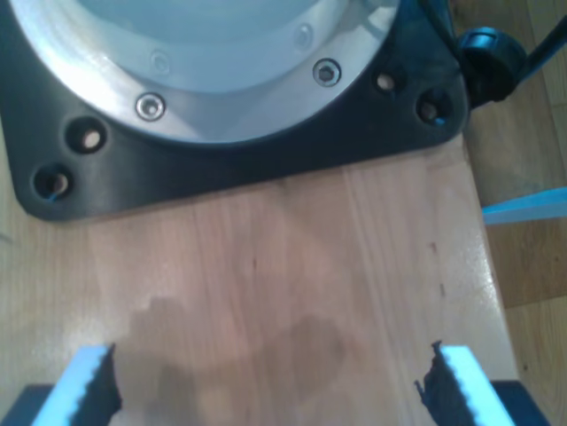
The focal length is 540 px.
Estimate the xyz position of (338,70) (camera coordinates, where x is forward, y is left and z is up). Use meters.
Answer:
(0.152, -0.015, 0.041)

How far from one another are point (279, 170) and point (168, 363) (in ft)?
0.23

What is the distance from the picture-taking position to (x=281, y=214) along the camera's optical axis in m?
0.18

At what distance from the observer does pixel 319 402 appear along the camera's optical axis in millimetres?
175

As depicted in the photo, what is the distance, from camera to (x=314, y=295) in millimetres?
176

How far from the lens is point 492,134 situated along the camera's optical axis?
1.02 m

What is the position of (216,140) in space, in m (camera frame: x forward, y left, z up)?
(0.155, 0.019, 0.022)

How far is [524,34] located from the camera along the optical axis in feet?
3.42

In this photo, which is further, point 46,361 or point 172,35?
point 46,361

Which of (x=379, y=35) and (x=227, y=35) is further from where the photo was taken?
(x=379, y=35)

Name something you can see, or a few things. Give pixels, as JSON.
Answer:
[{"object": "metal ring", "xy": [237, 119]}]

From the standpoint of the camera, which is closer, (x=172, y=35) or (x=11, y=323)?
(x=172, y=35)

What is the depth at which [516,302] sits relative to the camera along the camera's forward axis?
97.9 centimetres

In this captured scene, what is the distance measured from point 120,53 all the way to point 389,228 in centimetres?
10.0

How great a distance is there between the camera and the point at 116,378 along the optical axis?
6.75 inches

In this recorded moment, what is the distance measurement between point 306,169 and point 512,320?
3.018 ft

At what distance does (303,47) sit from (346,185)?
0.232ft

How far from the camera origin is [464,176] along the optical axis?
0.596 ft
